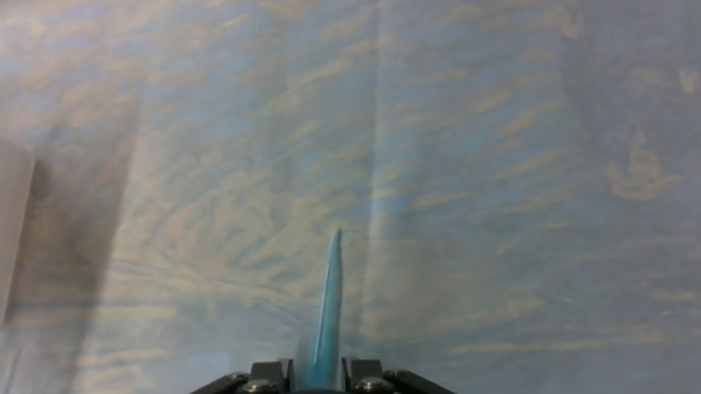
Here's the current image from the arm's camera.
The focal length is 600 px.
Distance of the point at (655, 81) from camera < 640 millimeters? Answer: yep
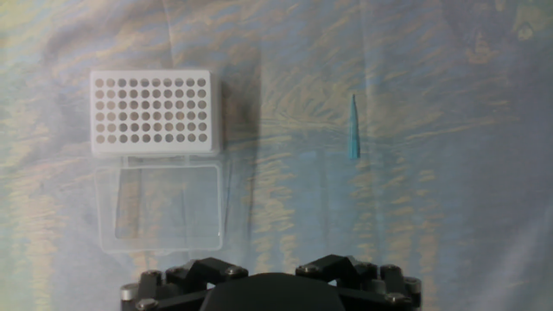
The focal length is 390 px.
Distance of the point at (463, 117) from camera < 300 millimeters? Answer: nope
